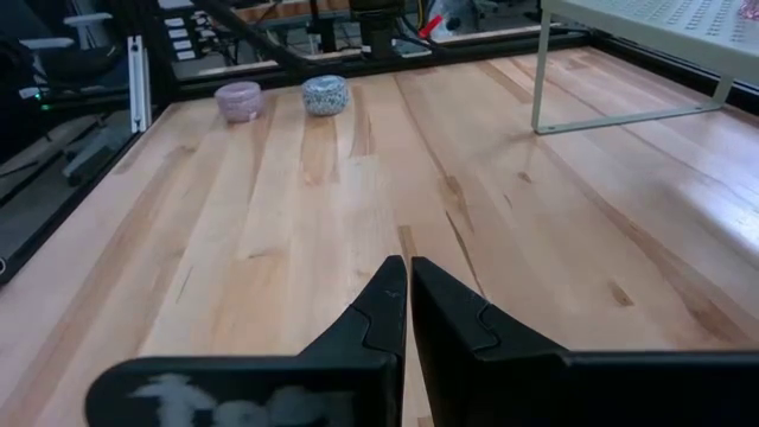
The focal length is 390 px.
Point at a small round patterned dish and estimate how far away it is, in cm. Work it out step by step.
Position in the image: (325, 89)
Edge pixels: (304, 99), (347, 92)
Size in the image = sqrt((347 - 304)^2 + (99 - 92)^2) = 44 px
Physical size: about 5.8 cm
Distance from the camera = focal length * physical size / size in the image = 390 * 5.8 / 44 = 51.4 cm
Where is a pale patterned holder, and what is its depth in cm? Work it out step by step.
Position in the image: (238, 96)
Edge pixels: (220, 108), (261, 94)
Size in the image = sqrt((261 - 220)^2 + (108 - 94)^2) = 43 px
Physical size: about 5.9 cm
Distance from the camera = focal length * physical size / size in the image = 390 * 5.9 / 43 = 53.5 cm
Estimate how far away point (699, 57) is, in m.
0.21
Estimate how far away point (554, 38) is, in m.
0.66
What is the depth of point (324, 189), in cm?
37.6
